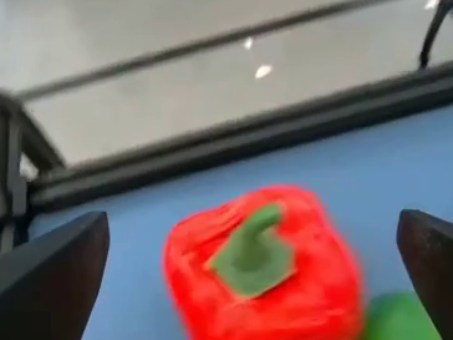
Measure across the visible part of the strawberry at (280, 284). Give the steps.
Physical span ≈ 6.2 cm
Opposite edges: (183, 322), (354, 256)
Span in the image = √((354 - 183)² + (322 - 256)²) = 183 px
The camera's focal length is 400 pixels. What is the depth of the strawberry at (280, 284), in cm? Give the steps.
Depth = focal length × physical span / span in the image = 400 × 6.2 / 183 = 13.6 cm
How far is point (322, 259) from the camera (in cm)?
13.3
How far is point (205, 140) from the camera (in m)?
0.232
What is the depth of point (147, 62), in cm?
153.3
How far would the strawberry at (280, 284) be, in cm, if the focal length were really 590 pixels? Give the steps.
Depth = focal length × physical span / span in the image = 590 × 6.2 / 183 = 20.0 cm
